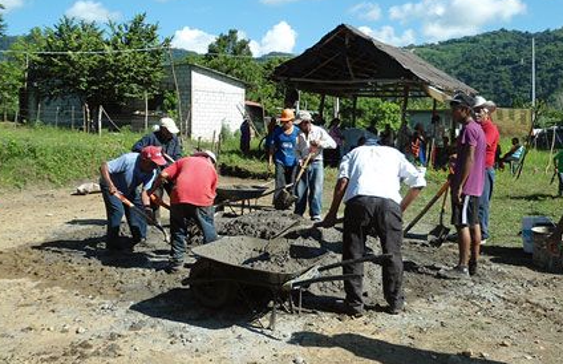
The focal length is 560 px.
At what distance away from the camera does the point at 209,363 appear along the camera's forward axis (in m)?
4.00

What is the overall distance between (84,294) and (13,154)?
29.9 ft

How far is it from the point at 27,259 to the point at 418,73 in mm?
10476

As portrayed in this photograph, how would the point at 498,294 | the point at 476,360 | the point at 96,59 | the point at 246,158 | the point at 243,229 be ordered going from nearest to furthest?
the point at 476,360
the point at 498,294
the point at 243,229
the point at 246,158
the point at 96,59

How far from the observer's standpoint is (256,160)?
17.5 m

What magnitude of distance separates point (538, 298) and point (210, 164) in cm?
356

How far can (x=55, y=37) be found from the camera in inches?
1022

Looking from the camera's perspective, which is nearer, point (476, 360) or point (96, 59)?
point (476, 360)

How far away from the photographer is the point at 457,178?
5627 mm

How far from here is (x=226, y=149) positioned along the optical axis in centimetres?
1942

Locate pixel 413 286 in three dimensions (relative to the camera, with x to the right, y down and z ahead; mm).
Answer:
(1341, 1056, 5691)

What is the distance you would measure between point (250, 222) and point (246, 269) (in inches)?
99.0

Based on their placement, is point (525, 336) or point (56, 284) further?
point (56, 284)

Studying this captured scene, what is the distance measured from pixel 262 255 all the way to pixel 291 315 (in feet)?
2.64

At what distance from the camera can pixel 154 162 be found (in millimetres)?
6590

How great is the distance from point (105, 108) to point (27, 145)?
12259mm

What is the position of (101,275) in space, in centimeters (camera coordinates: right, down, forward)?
(-194, 101, 615)

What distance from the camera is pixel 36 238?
7.99 metres

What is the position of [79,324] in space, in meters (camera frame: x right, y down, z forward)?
(-1.69, 1.19, 4.77)

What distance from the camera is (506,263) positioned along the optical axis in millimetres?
6775

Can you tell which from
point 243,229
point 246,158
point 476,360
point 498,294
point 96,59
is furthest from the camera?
point 96,59

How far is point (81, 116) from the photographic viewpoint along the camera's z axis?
88.1 ft

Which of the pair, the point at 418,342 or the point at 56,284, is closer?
the point at 418,342
